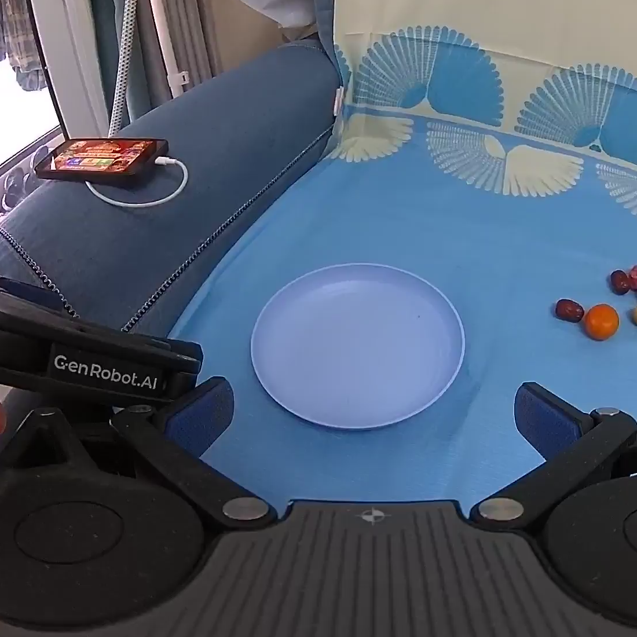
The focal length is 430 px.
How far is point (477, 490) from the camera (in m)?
0.31
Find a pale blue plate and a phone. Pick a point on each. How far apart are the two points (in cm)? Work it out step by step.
Pale blue plate: at (354, 347), depth: about 41.4 cm
Phone: at (99, 161), depth: about 38.0 cm
Gap across the image: about 33.3 cm
Depth gap = 41.4 - 38.0 = 3.4 cm
Total distance = sqrt(gap across the image^2 + depth gap^2) = sqrt(33.3^2 + 3.4^2) = 33.5 cm
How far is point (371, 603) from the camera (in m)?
0.04
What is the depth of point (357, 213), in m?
0.58
